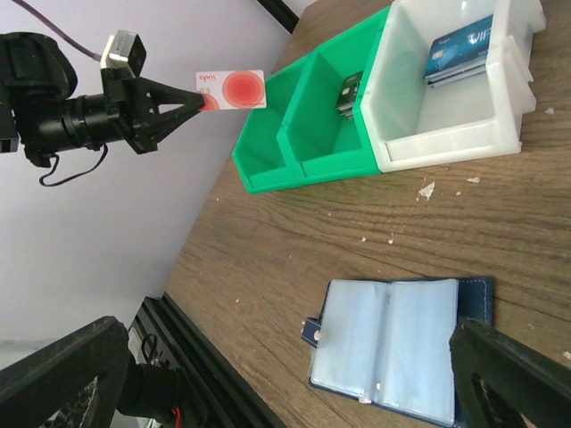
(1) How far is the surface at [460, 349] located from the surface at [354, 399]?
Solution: Around 8.9 inches.
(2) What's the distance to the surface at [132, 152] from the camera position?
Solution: Around 27.6 inches.
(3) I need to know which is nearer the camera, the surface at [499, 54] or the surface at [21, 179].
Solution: The surface at [499, 54].
